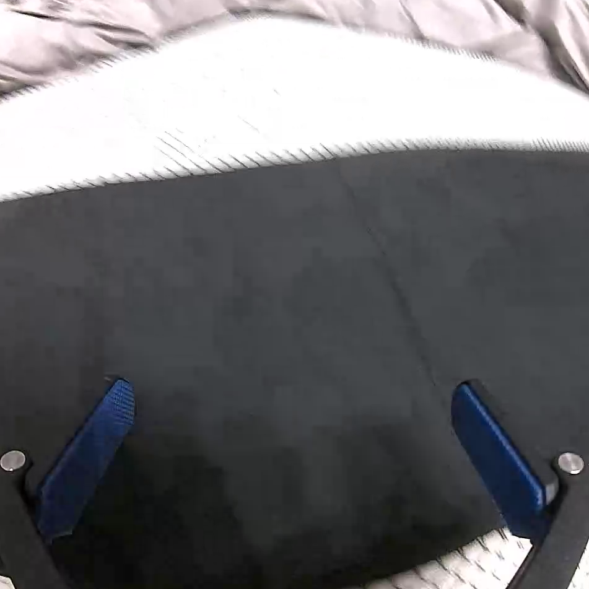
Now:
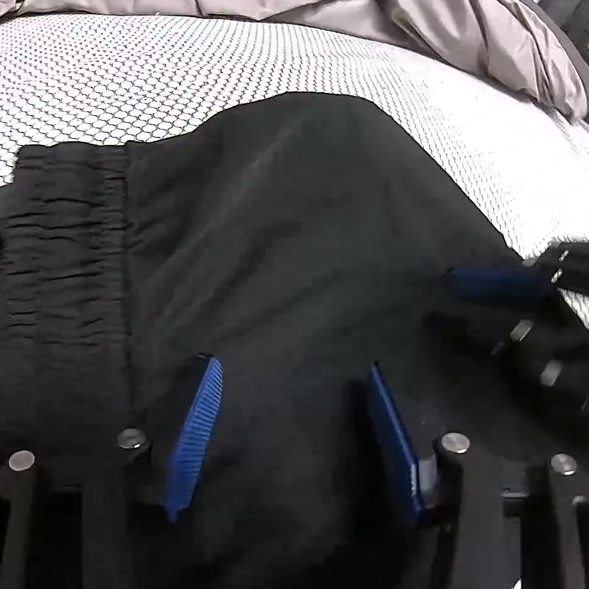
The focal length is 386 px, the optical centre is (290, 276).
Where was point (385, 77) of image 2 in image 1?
[556, 113]
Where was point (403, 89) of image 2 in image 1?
[574, 125]
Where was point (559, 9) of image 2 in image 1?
out of view
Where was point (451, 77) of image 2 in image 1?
out of view
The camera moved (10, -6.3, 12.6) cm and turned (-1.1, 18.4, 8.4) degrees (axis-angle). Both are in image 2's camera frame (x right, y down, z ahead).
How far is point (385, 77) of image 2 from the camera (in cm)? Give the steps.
In image 1: (556, 113)
Lens distortion: too large to triangulate
Estimated depth ≈ 43.1 cm
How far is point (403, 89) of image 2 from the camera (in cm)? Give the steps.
In image 1: (574, 125)
Lens distortion: too large to triangulate
Estimated depth ≈ 42.1 cm
